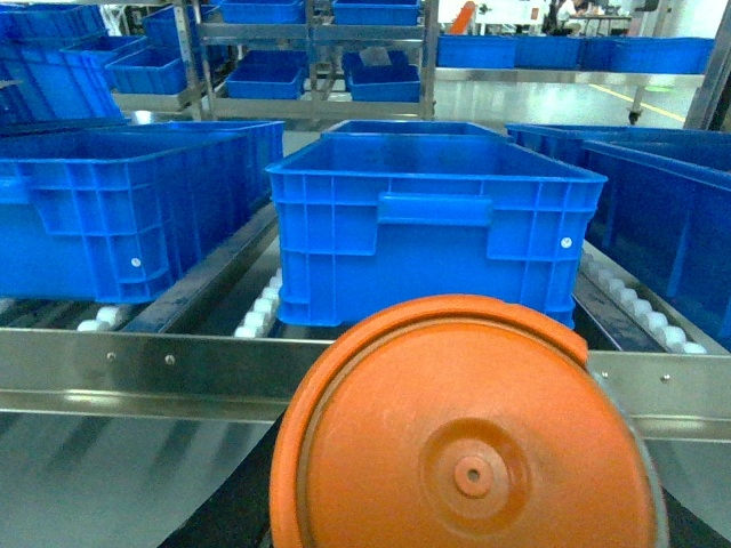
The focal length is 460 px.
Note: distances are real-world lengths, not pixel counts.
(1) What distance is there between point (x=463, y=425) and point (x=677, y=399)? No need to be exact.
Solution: 49 cm
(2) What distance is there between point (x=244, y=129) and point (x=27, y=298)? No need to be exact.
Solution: 54 cm
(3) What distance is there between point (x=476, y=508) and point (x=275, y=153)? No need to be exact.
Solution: 119 cm
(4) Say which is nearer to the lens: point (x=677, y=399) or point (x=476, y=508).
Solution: point (x=476, y=508)
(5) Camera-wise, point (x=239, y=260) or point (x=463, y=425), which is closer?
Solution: point (x=463, y=425)
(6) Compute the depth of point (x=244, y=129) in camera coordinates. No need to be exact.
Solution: 93 cm
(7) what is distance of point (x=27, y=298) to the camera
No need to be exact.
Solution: 53 cm
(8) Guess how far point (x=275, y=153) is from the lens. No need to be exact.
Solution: 117 cm
